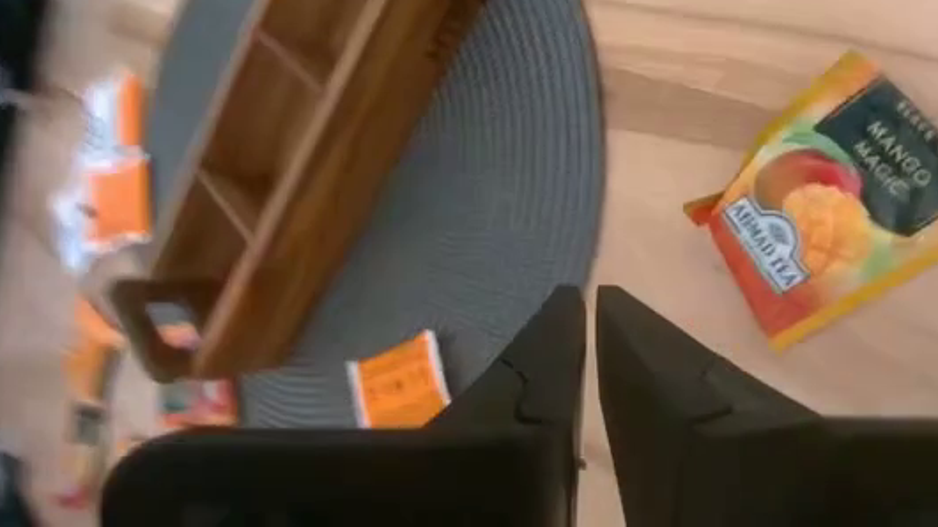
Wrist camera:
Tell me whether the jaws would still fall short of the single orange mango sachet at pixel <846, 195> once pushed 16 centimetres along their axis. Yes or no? No.
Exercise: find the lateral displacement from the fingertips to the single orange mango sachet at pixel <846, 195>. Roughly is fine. Right: 0.09 metres.
